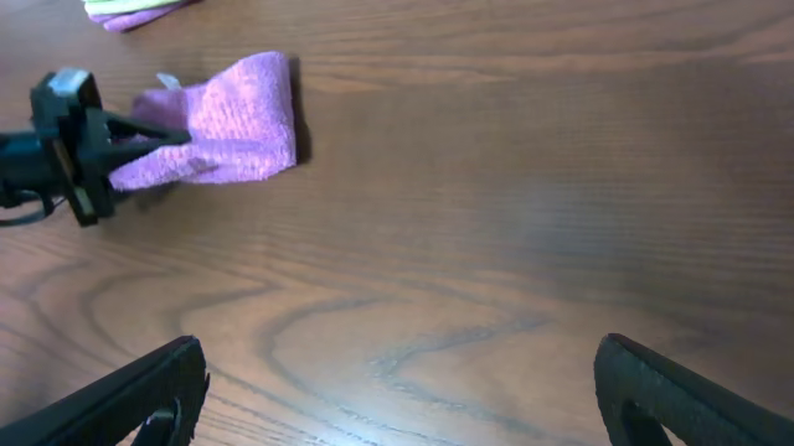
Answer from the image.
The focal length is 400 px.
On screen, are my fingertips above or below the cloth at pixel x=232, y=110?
Below
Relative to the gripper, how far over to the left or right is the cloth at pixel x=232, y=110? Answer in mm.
Left by 144 millimetres
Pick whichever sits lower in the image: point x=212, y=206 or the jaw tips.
The jaw tips
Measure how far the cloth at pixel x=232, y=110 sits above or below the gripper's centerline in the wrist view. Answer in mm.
Up by 13 millimetres
